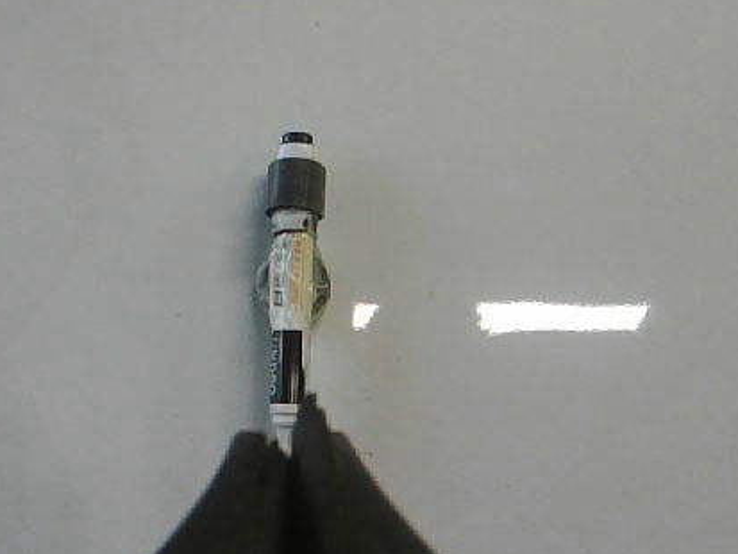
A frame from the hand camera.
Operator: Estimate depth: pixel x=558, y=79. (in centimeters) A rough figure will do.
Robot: 39 centimeters
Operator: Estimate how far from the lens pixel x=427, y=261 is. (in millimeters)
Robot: 376 millimeters
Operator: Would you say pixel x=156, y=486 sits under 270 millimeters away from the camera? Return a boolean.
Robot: False
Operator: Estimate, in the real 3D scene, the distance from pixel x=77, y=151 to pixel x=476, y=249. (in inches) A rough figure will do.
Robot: 7 inches
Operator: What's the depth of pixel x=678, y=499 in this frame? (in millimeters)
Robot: 372 millimeters
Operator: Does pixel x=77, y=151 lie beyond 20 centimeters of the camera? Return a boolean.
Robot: True
